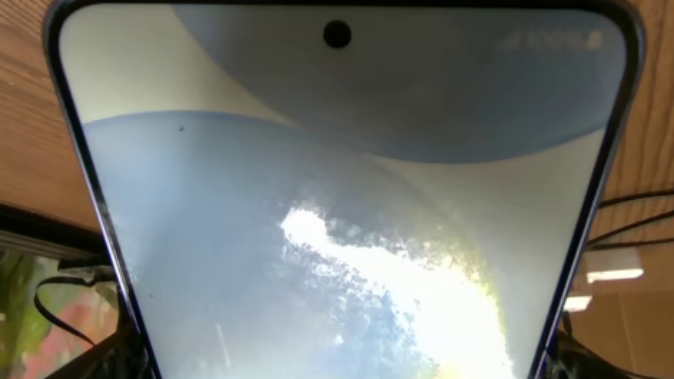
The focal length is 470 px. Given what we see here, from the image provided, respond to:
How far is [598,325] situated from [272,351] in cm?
92.2

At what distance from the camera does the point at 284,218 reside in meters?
0.071

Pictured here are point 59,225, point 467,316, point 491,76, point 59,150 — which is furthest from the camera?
point 59,225

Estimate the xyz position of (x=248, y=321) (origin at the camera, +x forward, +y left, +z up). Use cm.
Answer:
(8.2, 1.5, -2.3)

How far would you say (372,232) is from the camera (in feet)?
0.233

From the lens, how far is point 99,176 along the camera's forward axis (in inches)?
2.74

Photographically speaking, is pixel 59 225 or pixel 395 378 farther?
pixel 59 225

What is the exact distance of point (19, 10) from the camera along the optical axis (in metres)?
0.163

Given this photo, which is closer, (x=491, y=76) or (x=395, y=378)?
(x=491, y=76)

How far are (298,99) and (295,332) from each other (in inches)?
1.70

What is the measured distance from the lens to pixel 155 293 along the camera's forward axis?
0.080 m

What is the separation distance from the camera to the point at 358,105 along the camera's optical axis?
0.061m

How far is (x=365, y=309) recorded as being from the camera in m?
0.079

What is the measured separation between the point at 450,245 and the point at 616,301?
933 millimetres

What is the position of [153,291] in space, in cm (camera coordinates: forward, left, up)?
(8.0, 3.1, -1.7)

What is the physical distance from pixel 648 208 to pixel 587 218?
360 millimetres

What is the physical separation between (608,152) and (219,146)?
53 millimetres

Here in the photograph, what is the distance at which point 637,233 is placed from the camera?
0.433 m

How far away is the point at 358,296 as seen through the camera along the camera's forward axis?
0.078 metres

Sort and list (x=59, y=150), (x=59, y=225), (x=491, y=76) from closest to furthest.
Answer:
1. (x=491, y=76)
2. (x=59, y=150)
3. (x=59, y=225)

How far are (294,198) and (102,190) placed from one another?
0.029 meters

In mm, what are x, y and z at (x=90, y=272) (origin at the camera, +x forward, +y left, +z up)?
(466, 243, -82)
